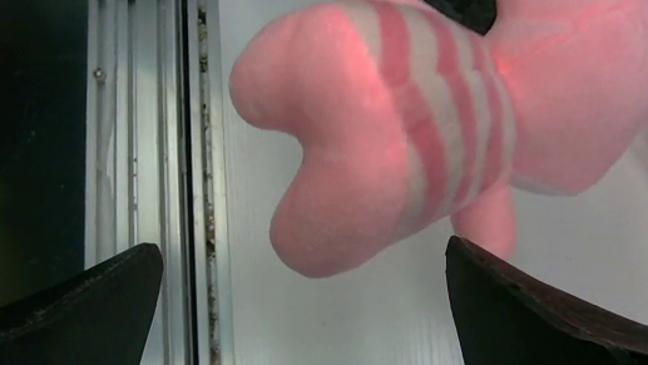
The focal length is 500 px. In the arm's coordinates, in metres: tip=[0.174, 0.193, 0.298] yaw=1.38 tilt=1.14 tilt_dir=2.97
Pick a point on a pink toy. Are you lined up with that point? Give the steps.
Pink toy: at (415, 114)
Where the gripper would land if it went straight down: (308, 262)
Error right in the image ≈ 0.035 m
Error up in the image ≈ 0.041 m
Image right, in the arm's axes = (cos(yaw), sin(yaw)) = (cos(1.38), sin(1.38)) = (0.190, 0.982)
Image up, in the arm's axes = (-sin(yaw), cos(yaw)) = (-0.982, 0.190)
Move = error right × image right + error up × image up = 0.035 × (0.190, 0.982) + 0.041 × (-0.982, 0.190) = (-0.034, 0.042) m
New position = tip + move = (0.174, 0.193) + (-0.034, 0.042) = (0.140, 0.235) m
Length of the move = √((-0.034)² + 0.042²) = 0.054 m
Lined up (within 0.02 m)? 0.054 ≥ 0.02, so no
